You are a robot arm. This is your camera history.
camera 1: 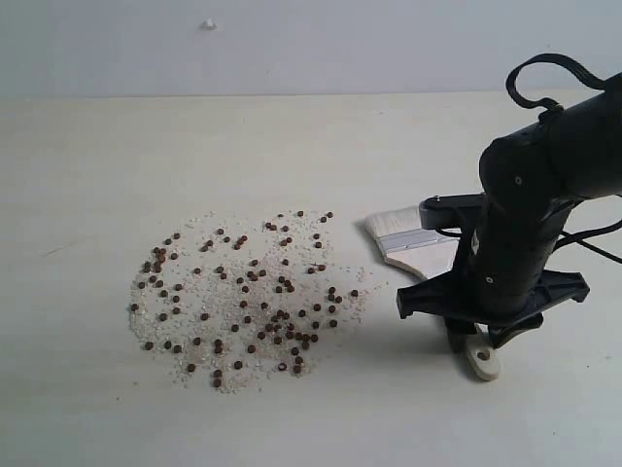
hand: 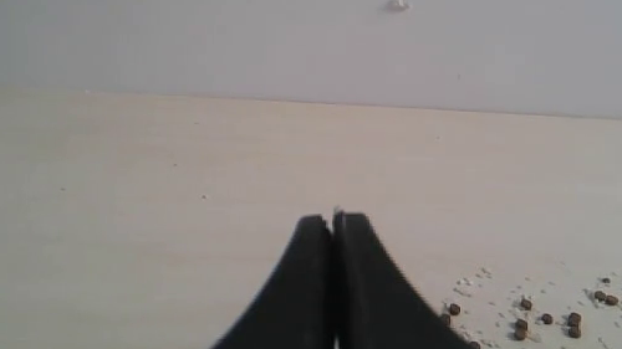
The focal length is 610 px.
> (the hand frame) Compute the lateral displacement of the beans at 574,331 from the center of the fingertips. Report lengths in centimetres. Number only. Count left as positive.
-16.3
